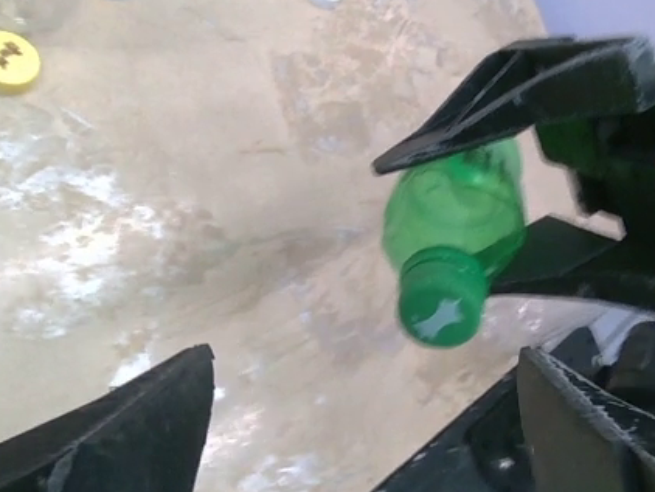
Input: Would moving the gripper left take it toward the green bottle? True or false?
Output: False.
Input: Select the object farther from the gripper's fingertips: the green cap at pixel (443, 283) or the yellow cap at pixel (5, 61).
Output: yellow cap
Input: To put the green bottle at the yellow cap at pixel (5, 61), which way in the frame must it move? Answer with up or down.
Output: up
